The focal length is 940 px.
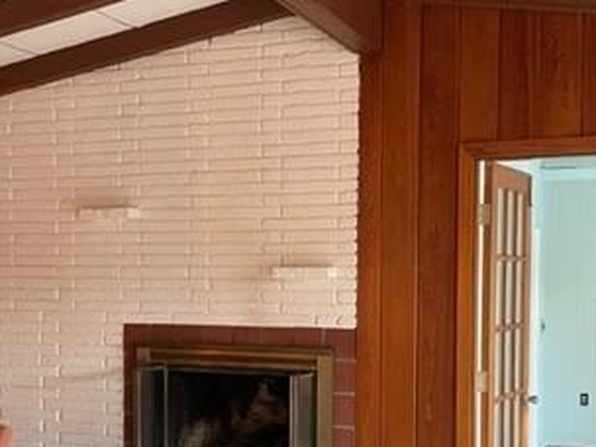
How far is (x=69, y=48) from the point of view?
464cm

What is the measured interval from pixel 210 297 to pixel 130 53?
1218 millimetres

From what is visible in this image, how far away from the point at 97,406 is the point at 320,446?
3.92ft

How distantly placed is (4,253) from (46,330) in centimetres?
48

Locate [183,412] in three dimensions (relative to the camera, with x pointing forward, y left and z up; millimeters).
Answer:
(4611, 571, -941)

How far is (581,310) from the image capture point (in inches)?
307

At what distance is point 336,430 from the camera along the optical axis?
423cm

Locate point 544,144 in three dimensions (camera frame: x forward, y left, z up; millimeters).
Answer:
(3972, -1018, 324)

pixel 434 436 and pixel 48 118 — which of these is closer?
pixel 434 436

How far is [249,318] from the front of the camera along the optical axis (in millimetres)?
4384

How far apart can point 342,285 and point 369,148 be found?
622 mm

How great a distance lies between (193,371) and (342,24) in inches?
70.0

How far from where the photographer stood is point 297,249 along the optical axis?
14.2ft

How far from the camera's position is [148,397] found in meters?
4.52

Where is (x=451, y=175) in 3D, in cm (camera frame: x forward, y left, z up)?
(412, -66, 20)

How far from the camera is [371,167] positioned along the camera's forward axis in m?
4.23

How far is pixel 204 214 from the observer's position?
14.8 ft

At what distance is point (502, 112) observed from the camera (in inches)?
160

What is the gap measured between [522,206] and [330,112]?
1.09 metres
